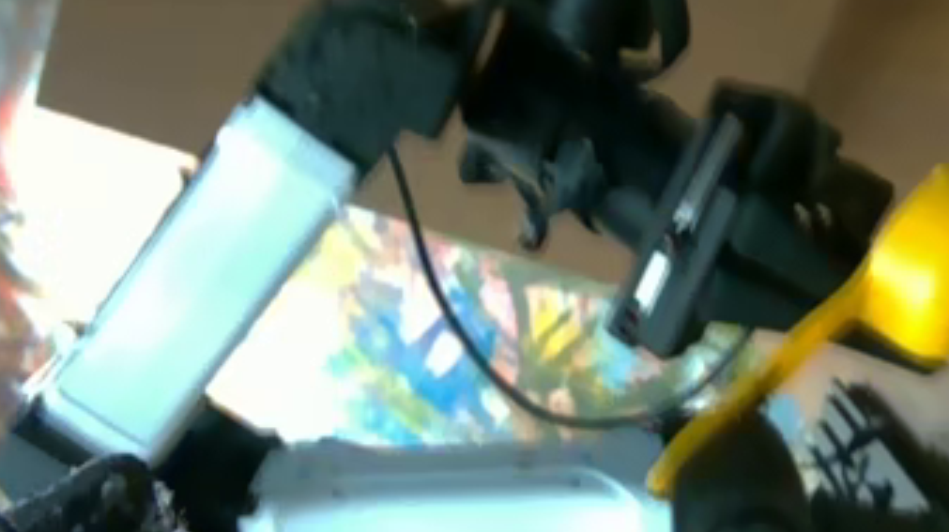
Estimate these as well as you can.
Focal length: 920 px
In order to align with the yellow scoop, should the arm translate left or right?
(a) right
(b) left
(a)
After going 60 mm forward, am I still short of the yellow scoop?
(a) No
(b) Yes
(b)
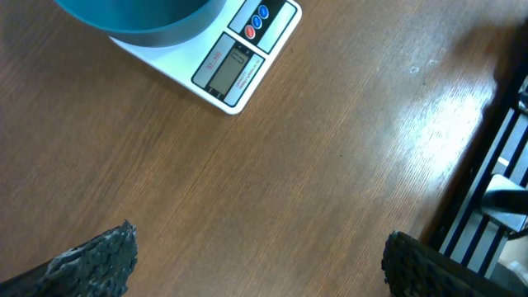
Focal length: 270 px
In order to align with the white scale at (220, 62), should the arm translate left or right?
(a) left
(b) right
(a)
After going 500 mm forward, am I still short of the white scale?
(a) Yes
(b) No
(b)
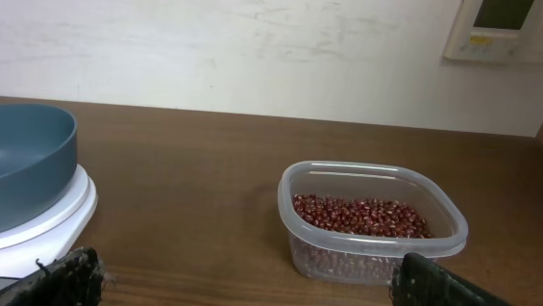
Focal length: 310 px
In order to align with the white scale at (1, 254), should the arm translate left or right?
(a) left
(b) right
(a)
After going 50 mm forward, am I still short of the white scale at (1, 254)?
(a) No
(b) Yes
(b)
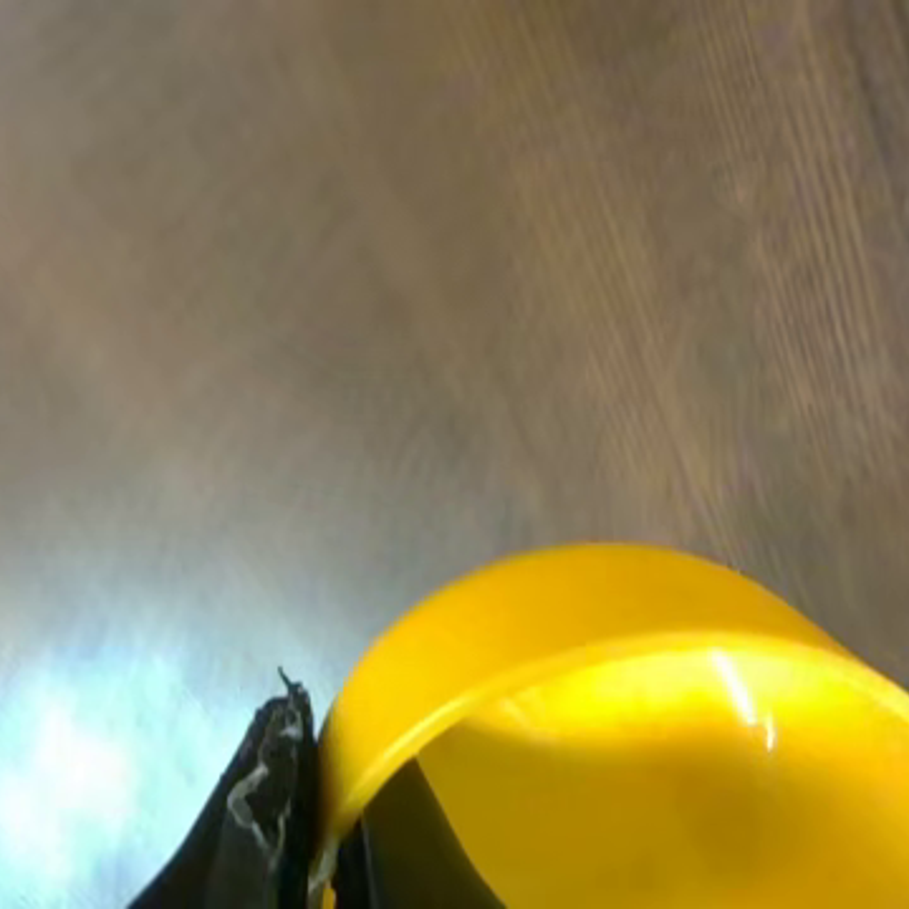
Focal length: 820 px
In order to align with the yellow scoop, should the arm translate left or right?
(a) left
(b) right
(b)
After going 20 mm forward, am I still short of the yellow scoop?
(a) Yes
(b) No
(b)
